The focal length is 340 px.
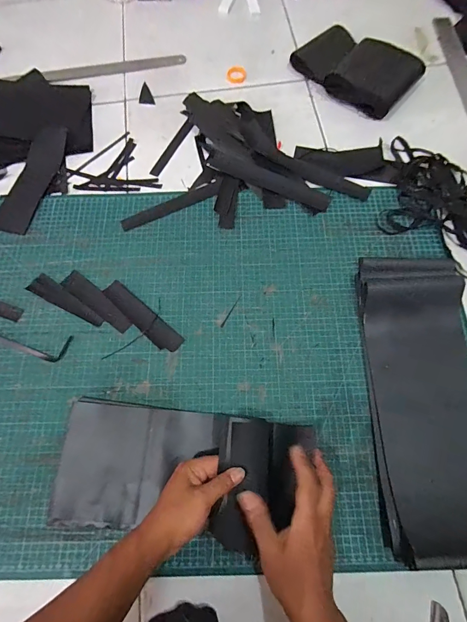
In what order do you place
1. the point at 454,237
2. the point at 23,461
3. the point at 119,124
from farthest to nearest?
1. the point at 119,124
2. the point at 454,237
3. the point at 23,461

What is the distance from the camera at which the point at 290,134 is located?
67.8cm

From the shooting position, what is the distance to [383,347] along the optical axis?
51.5 cm

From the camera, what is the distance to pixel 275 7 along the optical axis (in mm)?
819

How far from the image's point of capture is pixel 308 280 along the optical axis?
0.57 metres

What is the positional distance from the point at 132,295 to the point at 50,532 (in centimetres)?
35.2

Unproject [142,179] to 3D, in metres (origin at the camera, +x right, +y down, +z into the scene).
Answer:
(-0.179, -0.260, 0.661)

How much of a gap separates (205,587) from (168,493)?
0.15 m

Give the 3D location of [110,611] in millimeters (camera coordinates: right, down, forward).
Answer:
(-118, 290, 324)

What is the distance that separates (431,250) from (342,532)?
0.46m

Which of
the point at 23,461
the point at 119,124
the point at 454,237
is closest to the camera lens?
the point at 23,461

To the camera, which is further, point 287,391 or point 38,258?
point 38,258

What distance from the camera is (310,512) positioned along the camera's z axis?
36.6 centimetres

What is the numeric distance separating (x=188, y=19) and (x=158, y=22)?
0.237 ft

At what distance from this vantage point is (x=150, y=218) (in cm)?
62.3

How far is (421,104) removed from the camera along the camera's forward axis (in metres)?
0.70

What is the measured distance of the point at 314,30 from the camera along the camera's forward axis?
79.7 centimetres

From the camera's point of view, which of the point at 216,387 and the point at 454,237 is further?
the point at 454,237

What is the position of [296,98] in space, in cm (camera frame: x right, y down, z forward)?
(13.2, -44.7, 70.8)

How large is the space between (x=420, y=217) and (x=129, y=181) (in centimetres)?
55.1

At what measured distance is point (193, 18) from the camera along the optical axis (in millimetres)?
813

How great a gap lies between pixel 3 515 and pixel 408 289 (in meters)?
0.67

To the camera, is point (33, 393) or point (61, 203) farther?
point (61, 203)
